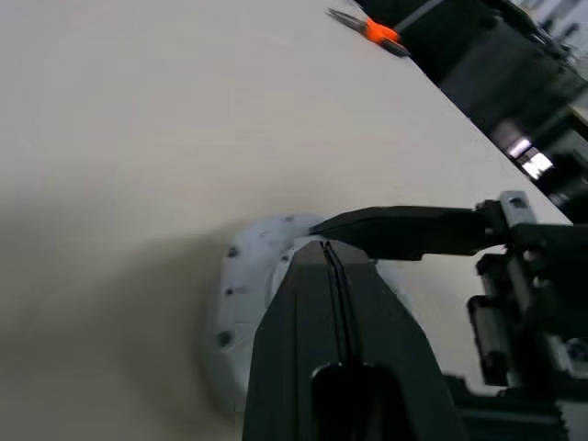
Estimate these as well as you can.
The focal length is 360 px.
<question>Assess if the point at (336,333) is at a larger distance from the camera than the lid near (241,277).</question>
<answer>Nope.</answer>
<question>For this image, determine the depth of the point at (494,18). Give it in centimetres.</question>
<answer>86.1</answer>
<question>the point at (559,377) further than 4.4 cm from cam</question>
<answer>Yep.</answer>
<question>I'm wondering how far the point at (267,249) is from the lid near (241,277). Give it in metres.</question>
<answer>0.019</answer>
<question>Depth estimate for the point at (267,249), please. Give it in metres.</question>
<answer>0.155</answer>
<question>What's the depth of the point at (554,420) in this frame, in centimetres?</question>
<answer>9.9</answer>
